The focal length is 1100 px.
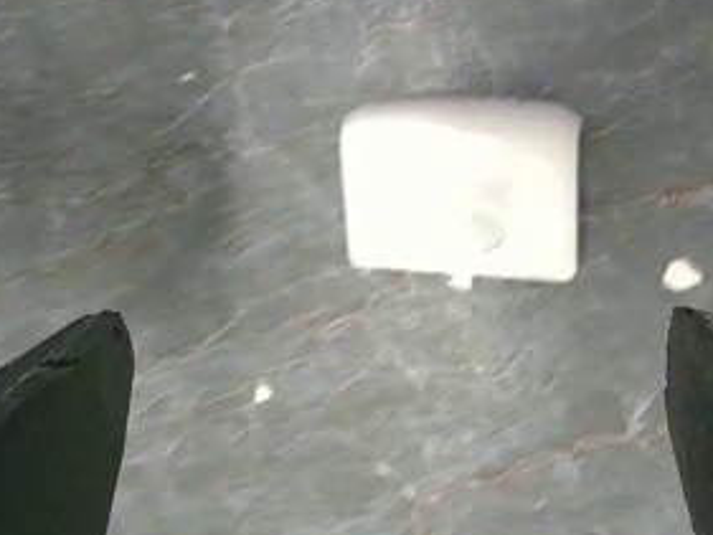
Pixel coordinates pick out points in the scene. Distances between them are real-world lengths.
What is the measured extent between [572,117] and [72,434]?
4.90 inches

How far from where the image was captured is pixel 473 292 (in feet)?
0.760

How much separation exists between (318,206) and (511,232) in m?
0.044

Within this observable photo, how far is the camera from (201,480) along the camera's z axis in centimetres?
26.8

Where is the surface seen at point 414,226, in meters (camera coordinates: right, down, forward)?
(0.012, -0.009, 0.226)

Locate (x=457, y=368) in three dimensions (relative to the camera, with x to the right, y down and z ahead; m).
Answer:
(0.022, 0.022, 0.237)

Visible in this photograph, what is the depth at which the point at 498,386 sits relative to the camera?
0.236 metres

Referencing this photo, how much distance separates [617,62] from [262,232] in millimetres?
86

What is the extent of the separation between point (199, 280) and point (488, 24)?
0.292 feet

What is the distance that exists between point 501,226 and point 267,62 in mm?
61

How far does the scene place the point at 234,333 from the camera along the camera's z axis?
9.98 inches

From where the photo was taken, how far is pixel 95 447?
0.137m

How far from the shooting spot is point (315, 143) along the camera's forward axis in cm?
23.4

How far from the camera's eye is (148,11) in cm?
23.9

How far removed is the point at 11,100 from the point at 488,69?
4.47 inches

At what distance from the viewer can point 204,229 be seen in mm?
249

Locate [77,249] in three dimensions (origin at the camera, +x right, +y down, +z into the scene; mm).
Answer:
(-65, -5, 262)

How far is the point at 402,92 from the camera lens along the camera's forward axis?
22.5cm
